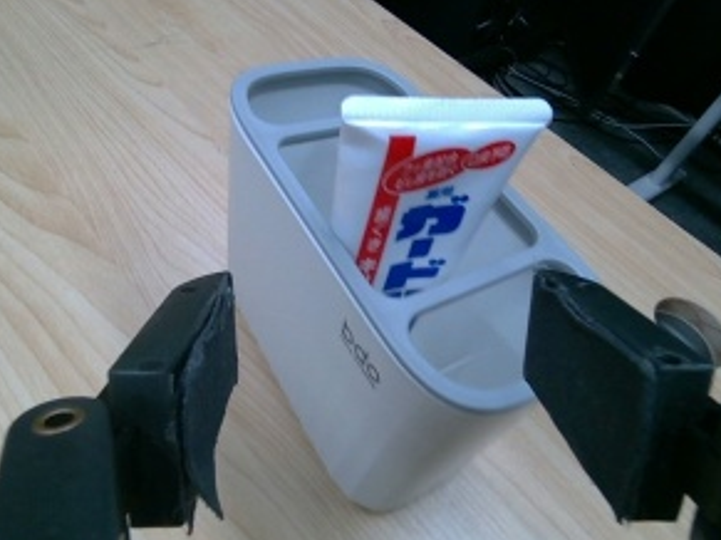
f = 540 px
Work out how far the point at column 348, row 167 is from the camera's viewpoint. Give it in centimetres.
14.0 cm

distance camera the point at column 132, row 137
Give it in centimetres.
32.6 cm

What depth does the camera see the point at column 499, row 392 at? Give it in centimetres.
13.9 cm

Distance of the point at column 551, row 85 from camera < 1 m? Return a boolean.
false

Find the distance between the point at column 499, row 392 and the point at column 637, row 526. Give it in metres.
0.164 m

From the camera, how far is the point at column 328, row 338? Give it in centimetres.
17.4 cm

